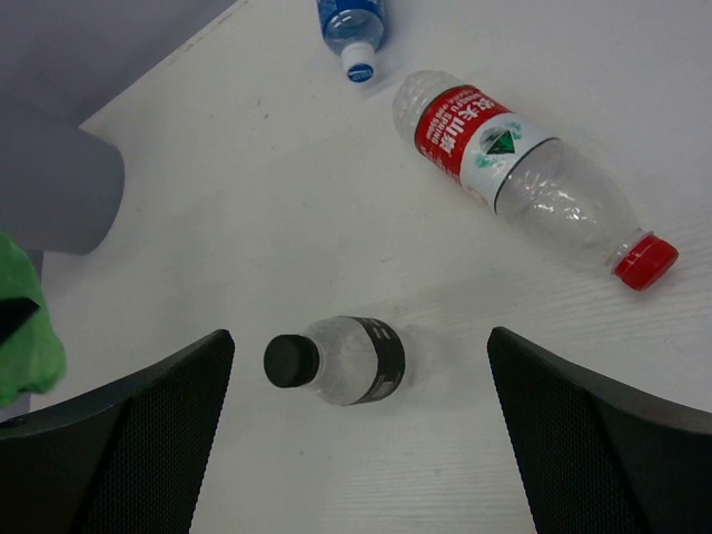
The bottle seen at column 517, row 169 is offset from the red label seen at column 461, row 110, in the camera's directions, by 3.0 cm right, 4.9 cm down and 2.9 cm back.
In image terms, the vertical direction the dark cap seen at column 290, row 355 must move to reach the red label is up.
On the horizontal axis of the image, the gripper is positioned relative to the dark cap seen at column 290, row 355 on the right.
